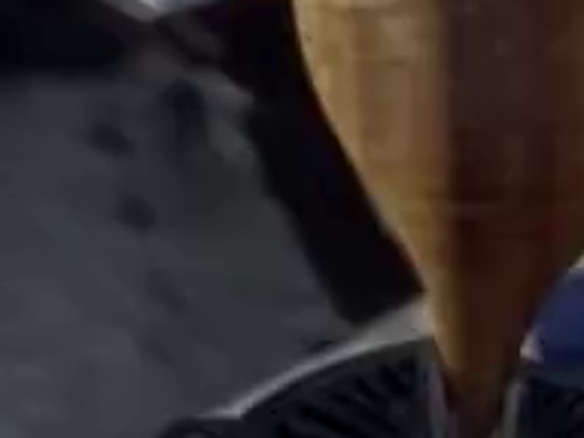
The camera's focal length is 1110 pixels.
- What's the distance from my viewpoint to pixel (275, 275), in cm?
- 232.0 cm
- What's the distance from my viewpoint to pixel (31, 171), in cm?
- 303.7 cm
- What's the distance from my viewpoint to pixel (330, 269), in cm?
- 191.6 cm
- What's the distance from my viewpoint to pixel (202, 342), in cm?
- 224.4 cm
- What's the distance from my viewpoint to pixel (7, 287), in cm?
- 264.7 cm
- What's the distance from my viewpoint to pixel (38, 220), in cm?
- 283.0 cm
